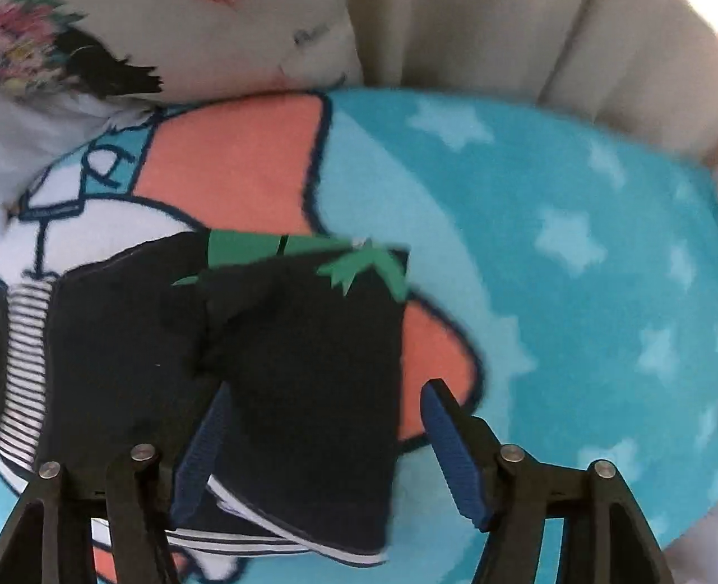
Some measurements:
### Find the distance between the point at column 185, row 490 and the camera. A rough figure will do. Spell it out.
six centimetres

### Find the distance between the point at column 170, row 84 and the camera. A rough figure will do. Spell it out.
seventeen centimetres

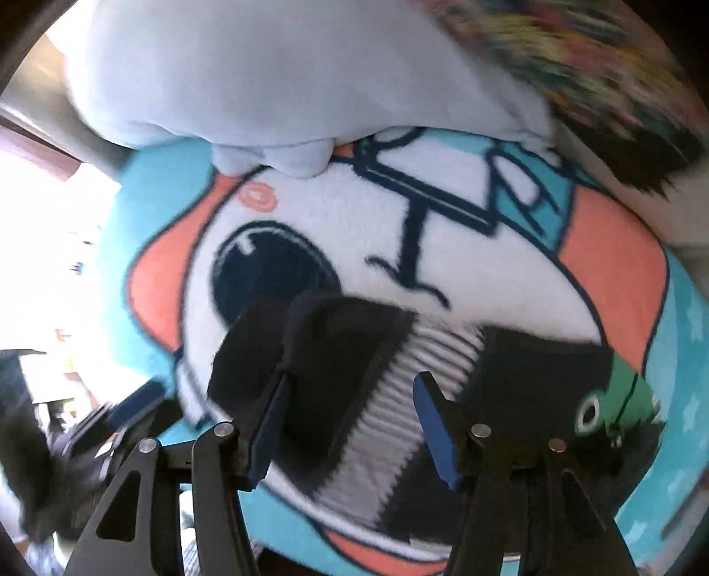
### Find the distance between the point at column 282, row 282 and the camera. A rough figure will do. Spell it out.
fifteen centimetres

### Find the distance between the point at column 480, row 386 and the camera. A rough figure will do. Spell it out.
twelve centimetres

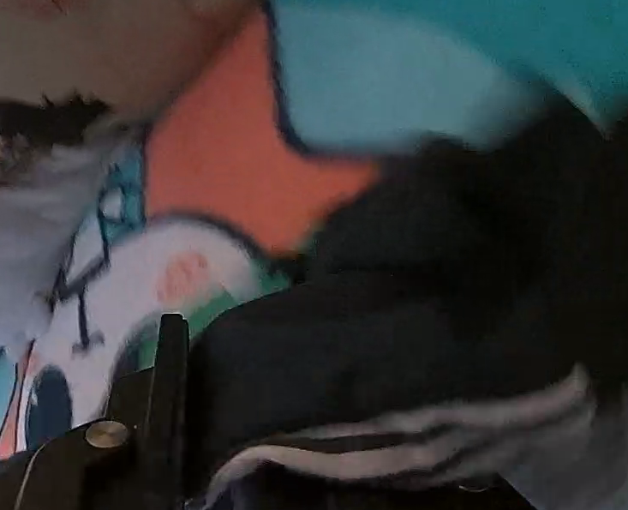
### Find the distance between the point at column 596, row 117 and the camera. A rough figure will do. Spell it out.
fourteen centimetres

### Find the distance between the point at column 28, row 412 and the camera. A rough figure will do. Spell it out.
thirty-eight centimetres

